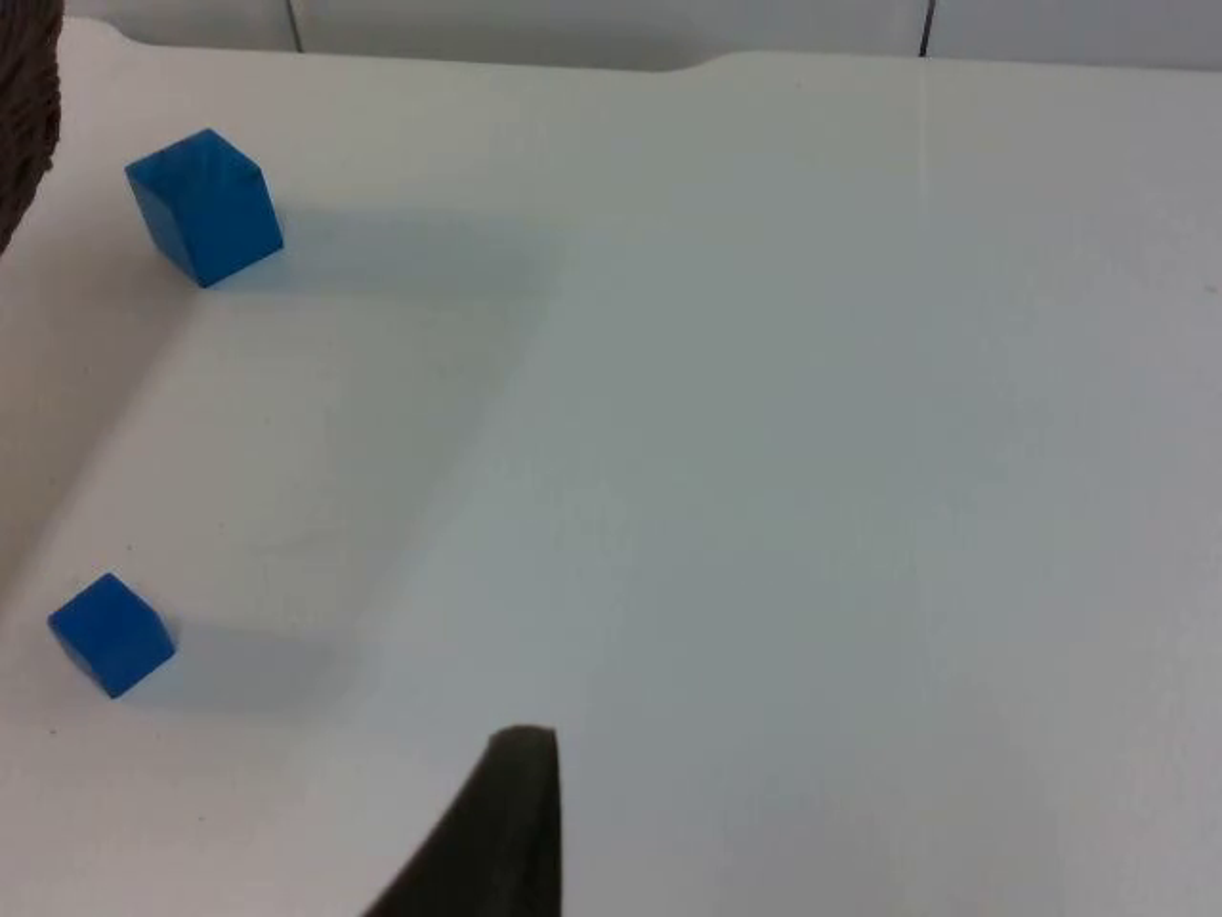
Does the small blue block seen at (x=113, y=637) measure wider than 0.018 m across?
yes
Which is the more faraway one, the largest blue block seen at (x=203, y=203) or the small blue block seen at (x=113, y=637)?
The largest blue block is the more distant one.
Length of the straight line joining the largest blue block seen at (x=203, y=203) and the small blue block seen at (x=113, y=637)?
About 24.0 cm.
